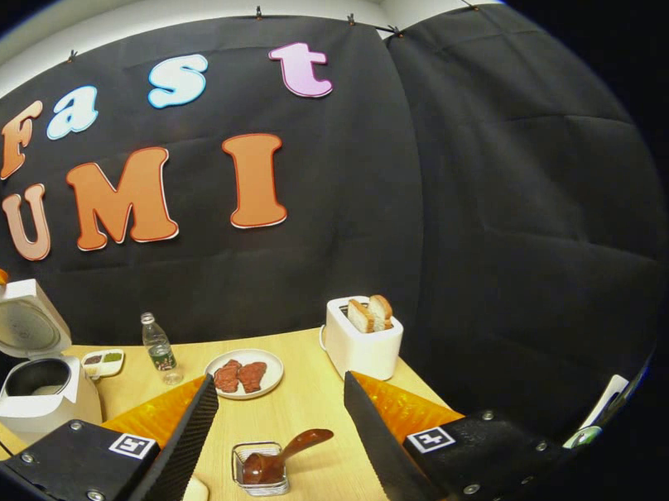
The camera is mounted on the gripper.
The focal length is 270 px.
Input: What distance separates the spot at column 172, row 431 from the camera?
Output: 6.3cm
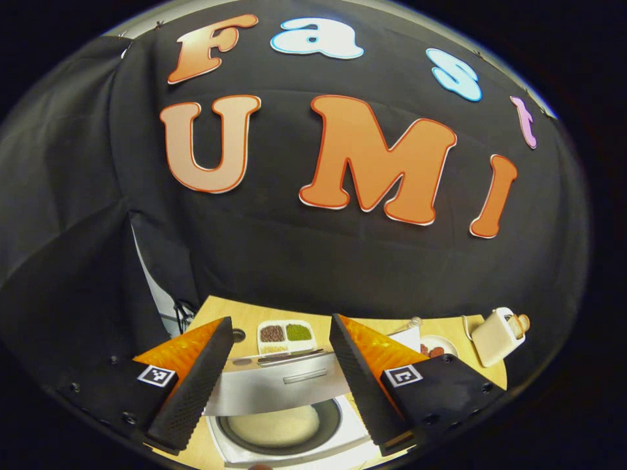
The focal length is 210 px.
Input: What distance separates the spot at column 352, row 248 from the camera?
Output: 56.0cm
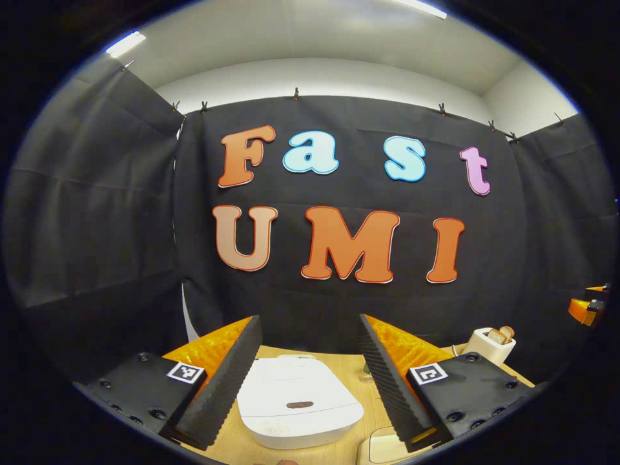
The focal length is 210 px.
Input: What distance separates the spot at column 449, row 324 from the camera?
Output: 70.8cm
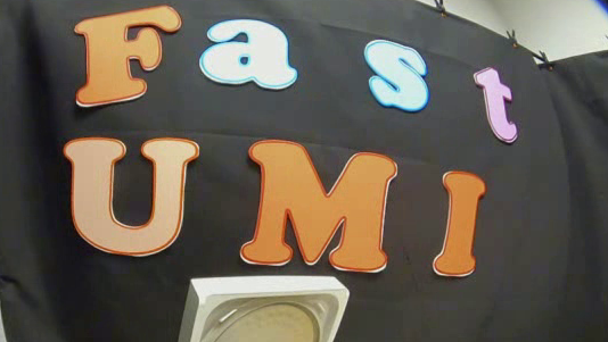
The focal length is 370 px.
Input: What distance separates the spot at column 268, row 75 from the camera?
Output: 88.4cm
